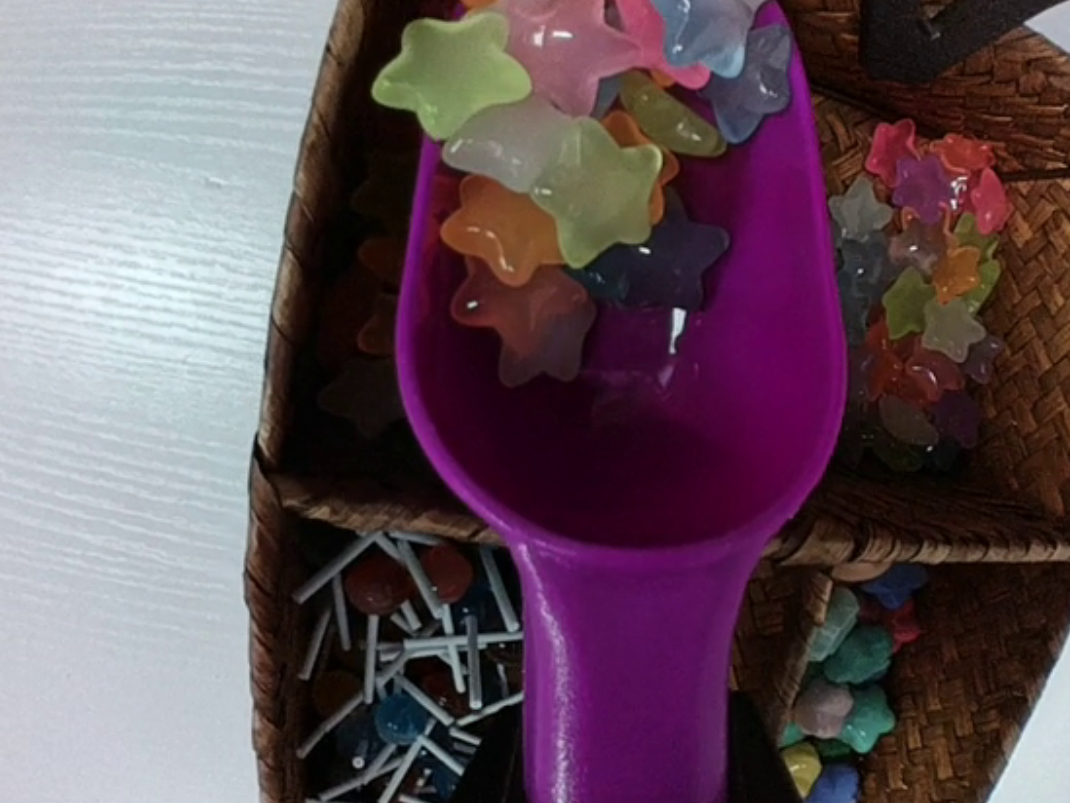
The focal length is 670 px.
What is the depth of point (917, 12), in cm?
10.5
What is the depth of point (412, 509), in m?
0.095
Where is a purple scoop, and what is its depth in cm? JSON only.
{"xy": [638, 482], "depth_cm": 8.3}
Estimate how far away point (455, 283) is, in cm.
9.0
